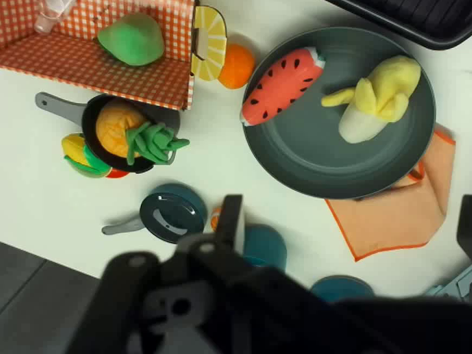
What is the true length of the watermelon plush, not its size in pixels, in mm?
Answer: Roughly 125 mm
To pick up the watermelon plush, how wide is it across, in mm?
Answer: Roughly 52 mm
How far is the box from where the picture was taken, in mm?
Answer: Roughly 498 mm
